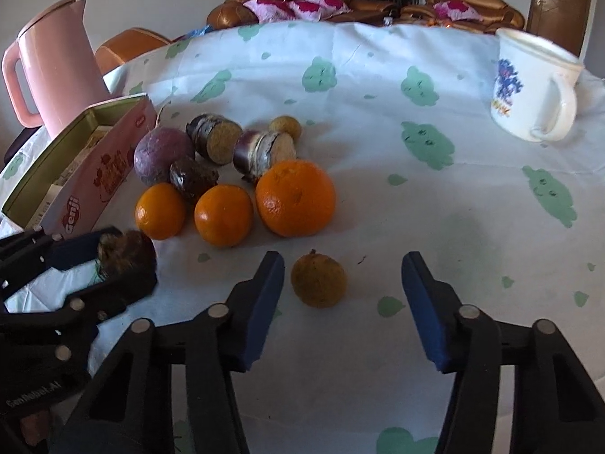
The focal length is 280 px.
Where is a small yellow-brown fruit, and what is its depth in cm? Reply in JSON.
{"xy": [319, 279], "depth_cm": 12.2}
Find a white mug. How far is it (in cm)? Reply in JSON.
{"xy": [533, 103], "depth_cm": 20.2}
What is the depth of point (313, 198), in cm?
14.5
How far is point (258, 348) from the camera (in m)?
0.07
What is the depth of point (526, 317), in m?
0.11
